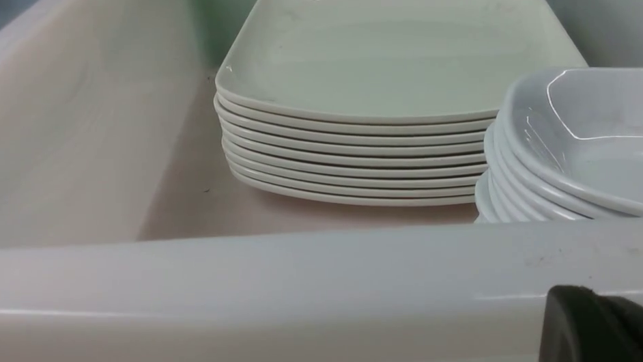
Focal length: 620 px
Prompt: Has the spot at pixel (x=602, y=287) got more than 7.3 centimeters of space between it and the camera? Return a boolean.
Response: True

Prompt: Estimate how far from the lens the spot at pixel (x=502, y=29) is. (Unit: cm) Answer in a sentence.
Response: From the viewpoint of this photo, the spot at pixel (x=502, y=29) is 46.2 centimeters away.

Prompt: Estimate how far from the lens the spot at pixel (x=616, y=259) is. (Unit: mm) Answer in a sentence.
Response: The distance between the lens and the spot at pixel (x=616, y=259) is 127 millimeters.

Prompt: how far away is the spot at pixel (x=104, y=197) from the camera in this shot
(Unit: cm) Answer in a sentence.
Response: Relative to the camera, the spot at pixel (x=104, y=197) sits at a depth of 34.3 centimeters.

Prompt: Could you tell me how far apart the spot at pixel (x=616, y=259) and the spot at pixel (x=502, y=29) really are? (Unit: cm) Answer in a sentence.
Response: The vector from the spot at pixel (x=616, y=259) to the spot at pixel (x=502, y=29) has a length of 36.8 centimeters.

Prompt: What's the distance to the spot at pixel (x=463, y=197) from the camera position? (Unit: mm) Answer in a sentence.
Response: The depth of the spot at pixel (x=463, y=197) is 365 millimeters.

